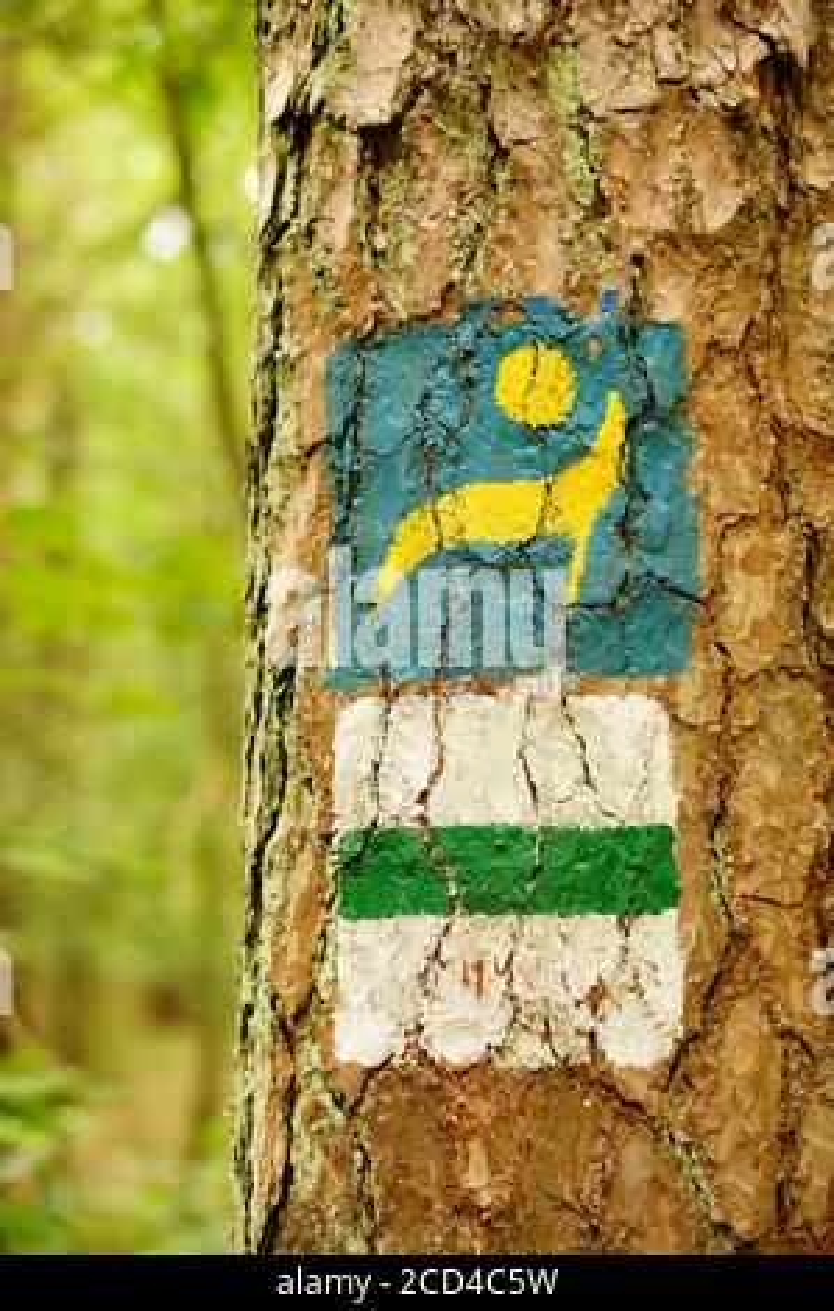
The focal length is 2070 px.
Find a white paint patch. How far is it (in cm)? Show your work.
Position in the image: (509, 952)
Edge pixels: (497, 693), (517, 1066)
Apparent size = √((517 − 497)² + (1066 − 693)²) = 374 px
Real size ≈ 10.6 cm
Distance = focal length × real size ÷ apparent size = 2070 × 10.6 ÷ 374 = 58.7 cm
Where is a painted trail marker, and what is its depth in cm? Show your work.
Position in the image: (509, 757)
Edge pixels: (503, 1058), (514, 305)
Apparent size = √((514 − 503)² + (1058 − 305)²) = 753 px
Real size ≈ 21.5 cm
Distance = focal length × real size ÷ apparent size = 2070 × 21.5 ÷ 753 = 59.1 cm
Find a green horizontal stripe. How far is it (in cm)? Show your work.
Position in the image: (506, 871)
Edge pixels: (338, 874), (676, 868)
Apparent size = √((676 − 338)² + (874 − 868)²) = 338 px
Real size ≈ 9.6 cm
Distance = focal length × real size ÷ apparent size = 2070 × 9.6 ÷ 338 = 58.8 cm
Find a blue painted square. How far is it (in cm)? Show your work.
Position in the image: (503, 456)
Edge pixels: (330, 472), (695, 506)
Apparent size = √((695 − 330)² + (506 − 472)²) = 367 px
Real size ≈ 10.5 cm
Distance = focal length × real size ÷ apparent size = 2070 × 10.5 ÷ 367 = 59.2 cm
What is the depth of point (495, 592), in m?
0.594
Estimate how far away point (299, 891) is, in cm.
60.6
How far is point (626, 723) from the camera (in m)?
0.587
